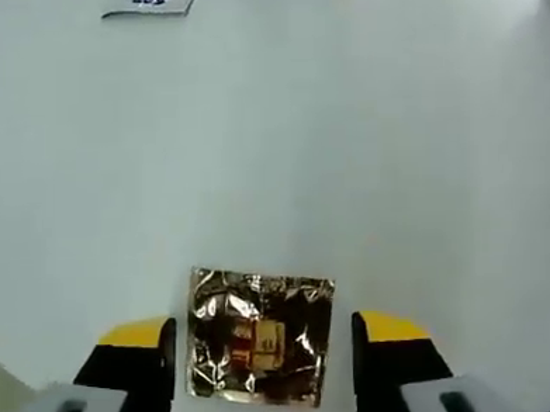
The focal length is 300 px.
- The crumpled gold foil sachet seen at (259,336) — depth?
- The depth is 123 mm.
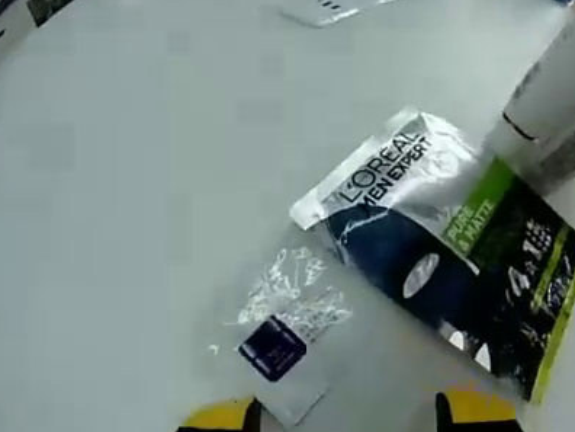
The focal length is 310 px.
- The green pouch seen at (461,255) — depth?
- The depth is 129 mm.
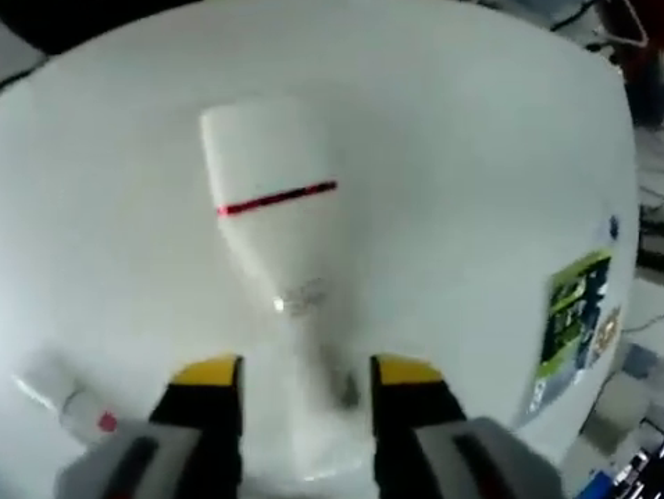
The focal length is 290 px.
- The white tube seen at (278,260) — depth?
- The depth is 121 mm.
